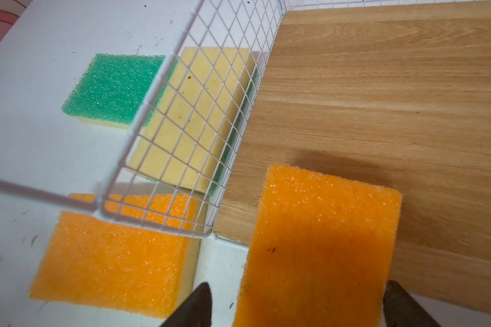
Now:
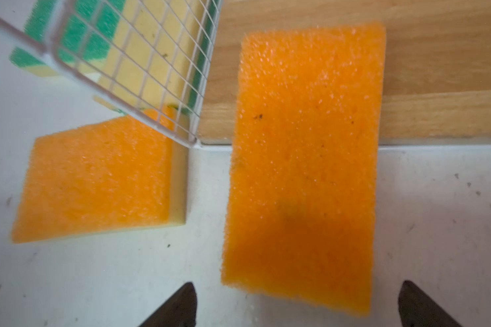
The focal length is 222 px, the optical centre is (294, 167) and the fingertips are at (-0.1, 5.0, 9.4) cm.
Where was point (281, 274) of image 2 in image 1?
out of view
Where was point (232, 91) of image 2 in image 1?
[252, 193]
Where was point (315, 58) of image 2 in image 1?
[333, 208]
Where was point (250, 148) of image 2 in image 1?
[260, 278]
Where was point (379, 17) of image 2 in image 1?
[399, 152]
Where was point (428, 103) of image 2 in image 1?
[437, 260]
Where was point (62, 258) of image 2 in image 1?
[70, 315]
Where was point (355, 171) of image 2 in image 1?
out of view
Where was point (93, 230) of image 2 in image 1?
[103, 306]
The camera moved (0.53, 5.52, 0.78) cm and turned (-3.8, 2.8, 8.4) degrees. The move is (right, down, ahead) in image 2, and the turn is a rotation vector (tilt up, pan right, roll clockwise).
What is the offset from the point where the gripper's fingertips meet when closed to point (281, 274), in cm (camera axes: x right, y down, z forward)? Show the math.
In image 1: out of view, so can't triangulate
Depth ≈ 9.7 cm
Right of the camera ≈ -0.5 cm
Down from the camera ≈ 4.4 cm
Offset = (right, down, depth) - fingertips = (-0.5, 4.4, 9.7) - (-0.1, 5.0, 9.4) = (-0.4, -0.6, 0.3) cm
Is that point where the fingertips would close? maybe
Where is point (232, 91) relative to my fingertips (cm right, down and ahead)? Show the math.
In image 1: (252, 193)
Lens distortion: small
Corrected for the turn = (252, 193) rotated by (3.8, -2.8, -8.4) degrees = (244, 185)
Shift in y = 185 - 91 = 94 px
Pixels from centre = 185 - 167 = 18 px
Depth = (focal length * move down - pixels from centre * move ahead) / shift = (222 * 5.52 - 18 * 0.78) / 94 = (1225.44 - 14.04) / 94 = 1211.4 / 94 = 12.9 cm
Right of the camera ≈ -3.6 cm
Down from the camera ≈ -4.2 cm
Offset = (right, down, depth) - fingertips = (-3.6, -4.2, 12.9) - (-0.1, 5.0, 9.4) = (-3.5, -9.2, 3.5) cm
Is that point where the fingertips would close? no
